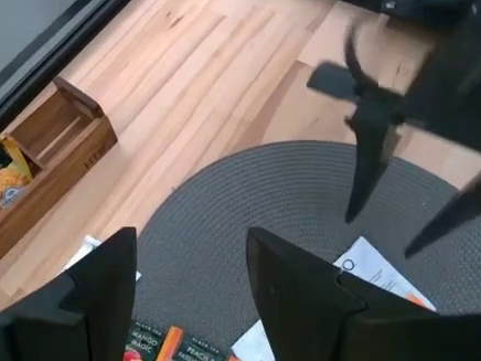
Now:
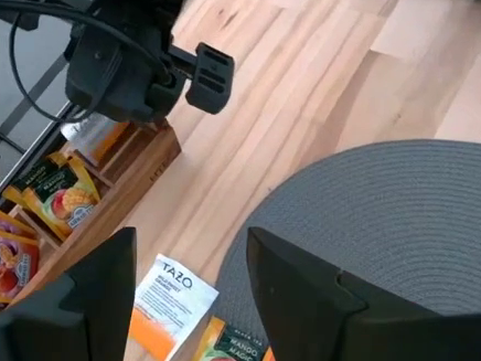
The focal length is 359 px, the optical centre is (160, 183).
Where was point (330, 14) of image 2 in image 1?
[266, 25]
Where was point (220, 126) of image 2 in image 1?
[157, 120]
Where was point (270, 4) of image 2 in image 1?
[214, 11]
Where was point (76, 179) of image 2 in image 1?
[10, 160]
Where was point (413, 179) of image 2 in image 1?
[323, 176]
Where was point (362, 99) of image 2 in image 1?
[286, 103]
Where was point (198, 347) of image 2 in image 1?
hidden
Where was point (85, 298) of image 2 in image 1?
on the gripper
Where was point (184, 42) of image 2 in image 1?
[133, 38]
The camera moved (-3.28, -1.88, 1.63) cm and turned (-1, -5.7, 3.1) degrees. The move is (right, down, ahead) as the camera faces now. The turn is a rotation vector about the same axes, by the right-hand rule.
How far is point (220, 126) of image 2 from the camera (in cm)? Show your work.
Same point in image 1: (157, 120)
Lens distortion: small
Corrected for the turn = (157, 120) rotated by (1, 5.7, -3.1) degrees = (189, 113)
Shift in x = 189 - 220 = -31 px
Pixels from centre = 189 - 160 = 29 px
Depth = (focal length * move right - pixels from centre * move ahead) / shift = (359 * (-3.28) - 29 * 1.63) / (-31) = (-1177.52 - 47.27) / (-31) = -1224.79 / (-31) = 39.5 cm
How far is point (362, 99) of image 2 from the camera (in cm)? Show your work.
Same point in image 1: (286, 103)
Lens distortion: small
Corrected for the turn = (286, 103) rotated by (1, 5.7, -3.1) degrees = (323, 85)
Shift in x = 323 - 362 = -39 px
Pixels from centre = 323 - 160 = 163 px
Depth = (focal length * move right - pixels from centre * move ahead) / shift = (359 * (-3.28) - 163 * 1.63) / (-39) = (-1177.52 - 265.69) / (-39) = -1443.21 / (-39) = 37.0 cm
